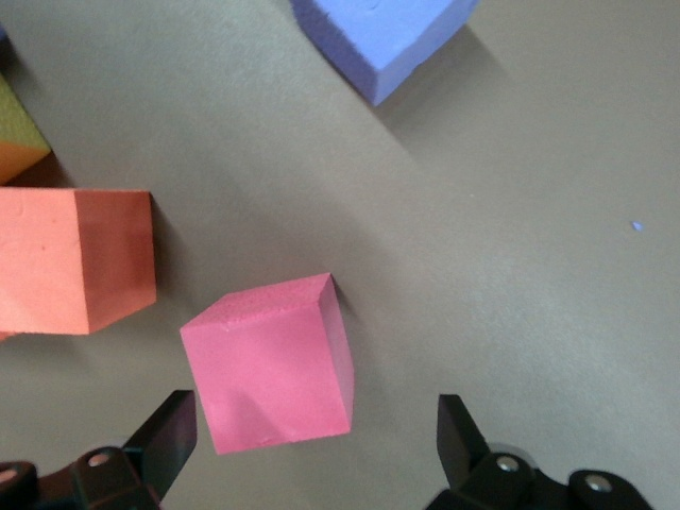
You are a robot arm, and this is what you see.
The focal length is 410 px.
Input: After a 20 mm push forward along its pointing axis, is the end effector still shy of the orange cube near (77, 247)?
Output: no
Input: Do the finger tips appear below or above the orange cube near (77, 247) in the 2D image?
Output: below
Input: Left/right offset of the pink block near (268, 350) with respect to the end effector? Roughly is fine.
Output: left: 2 cm
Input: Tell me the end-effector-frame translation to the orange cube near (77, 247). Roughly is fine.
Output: left: 10 cm, then up: 7 cm, then forward: 1 cm
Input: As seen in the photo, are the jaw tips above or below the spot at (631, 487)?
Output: above
